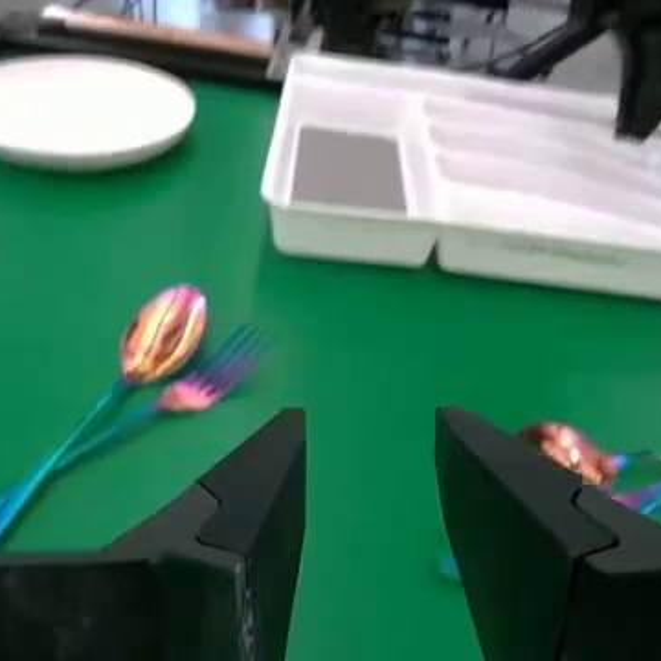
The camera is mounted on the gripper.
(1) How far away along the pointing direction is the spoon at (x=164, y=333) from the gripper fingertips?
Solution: about 0.213 meters
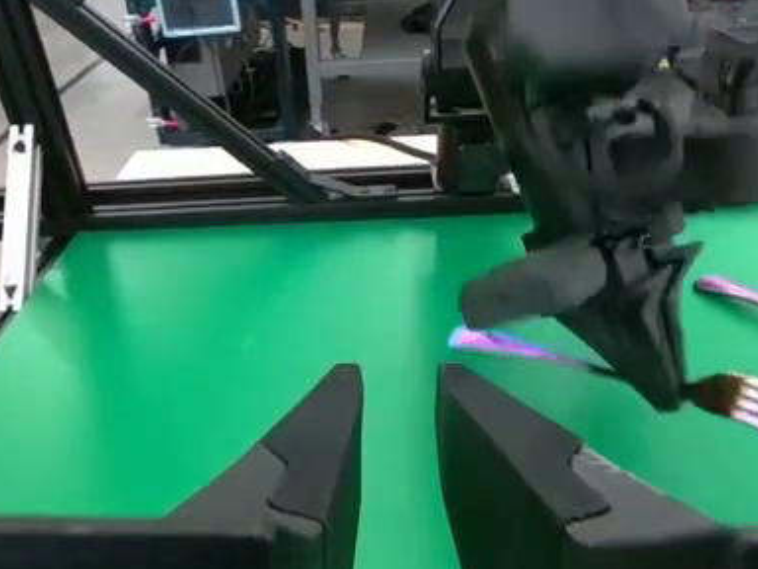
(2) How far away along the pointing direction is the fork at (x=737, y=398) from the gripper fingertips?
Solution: about 0.147 meters
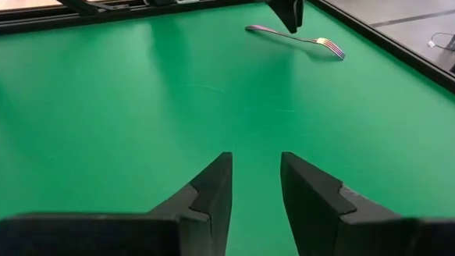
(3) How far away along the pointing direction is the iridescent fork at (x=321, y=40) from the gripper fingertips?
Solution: about 0.387 meters
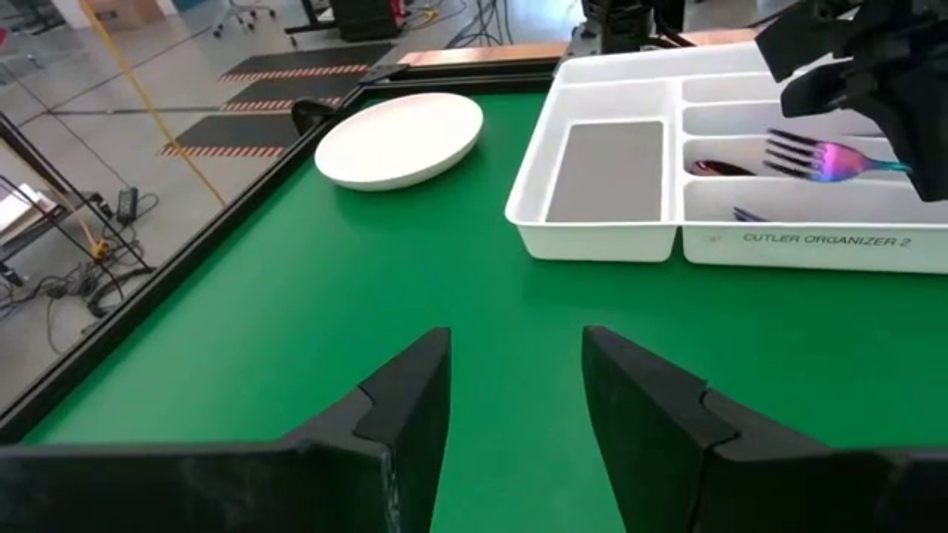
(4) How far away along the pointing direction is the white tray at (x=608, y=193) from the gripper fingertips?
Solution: about 0.345 meters
